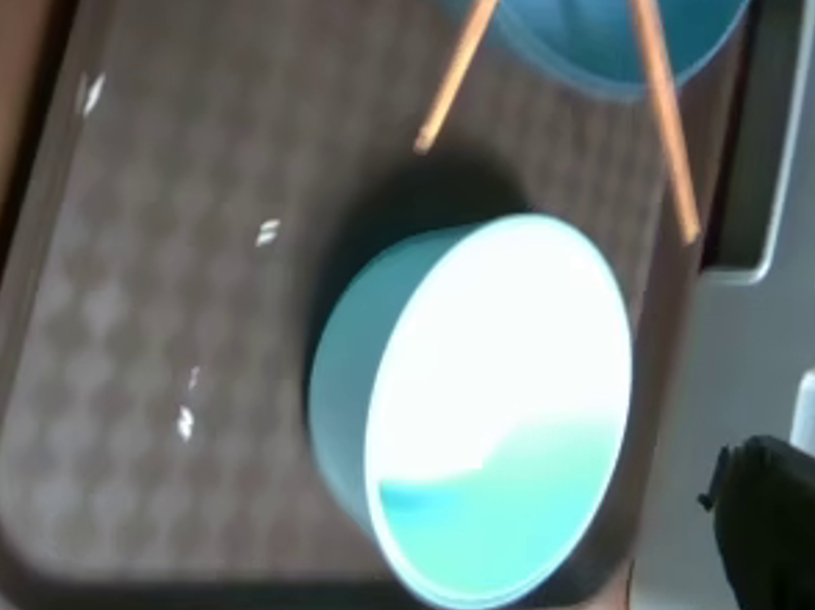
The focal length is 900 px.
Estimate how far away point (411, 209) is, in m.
0.314
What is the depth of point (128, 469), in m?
0.255
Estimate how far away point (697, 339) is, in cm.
41.6
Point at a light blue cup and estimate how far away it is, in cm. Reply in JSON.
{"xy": [475, 350], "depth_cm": 33.0}
